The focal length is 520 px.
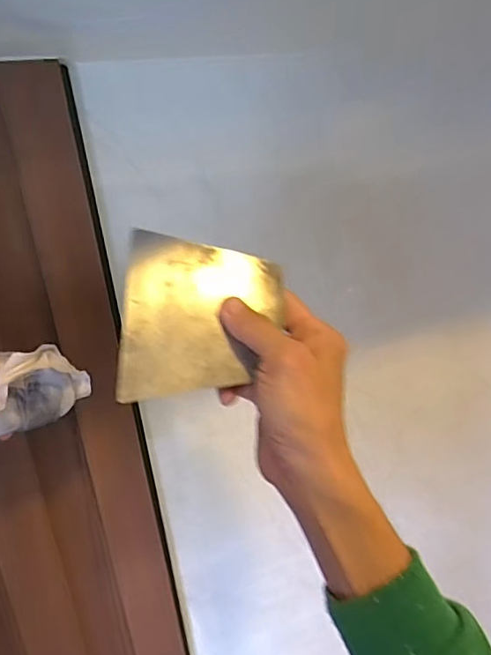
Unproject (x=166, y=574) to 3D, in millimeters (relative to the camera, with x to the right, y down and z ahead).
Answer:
(-89, 278, 580)

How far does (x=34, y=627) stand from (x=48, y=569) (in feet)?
0.219

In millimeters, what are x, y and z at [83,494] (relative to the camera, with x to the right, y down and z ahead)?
(-167, 172, 534)

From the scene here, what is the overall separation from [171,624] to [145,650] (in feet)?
0.122

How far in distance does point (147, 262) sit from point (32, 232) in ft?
0.614

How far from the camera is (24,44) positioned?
44.1cm

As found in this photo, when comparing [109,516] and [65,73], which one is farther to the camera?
[109,516]

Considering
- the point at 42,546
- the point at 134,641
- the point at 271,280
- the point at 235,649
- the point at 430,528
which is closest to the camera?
the point at 271,280

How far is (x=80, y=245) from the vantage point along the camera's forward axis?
1.583 ft

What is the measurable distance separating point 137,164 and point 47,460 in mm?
302

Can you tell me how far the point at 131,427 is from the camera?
52.9cm

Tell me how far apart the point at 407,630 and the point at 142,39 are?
1.676 feet

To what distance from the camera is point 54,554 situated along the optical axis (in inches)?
20.14

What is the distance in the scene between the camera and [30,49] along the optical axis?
444 millimetres

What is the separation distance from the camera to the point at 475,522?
57.70 inches

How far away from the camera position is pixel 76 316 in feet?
1.607

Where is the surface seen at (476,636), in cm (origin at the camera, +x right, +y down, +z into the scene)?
(13.0, 17.4, 28.9)

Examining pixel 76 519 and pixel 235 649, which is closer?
pixel 76 519

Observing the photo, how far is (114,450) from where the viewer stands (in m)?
0.526

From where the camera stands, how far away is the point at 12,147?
1.456 feet

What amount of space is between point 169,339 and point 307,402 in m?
0.096

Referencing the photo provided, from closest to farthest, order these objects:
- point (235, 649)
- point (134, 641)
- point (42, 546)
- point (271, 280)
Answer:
point (271, 280), point (42, 546), point (134, 641), point (235, 649)

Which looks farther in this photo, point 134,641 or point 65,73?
point 134,641
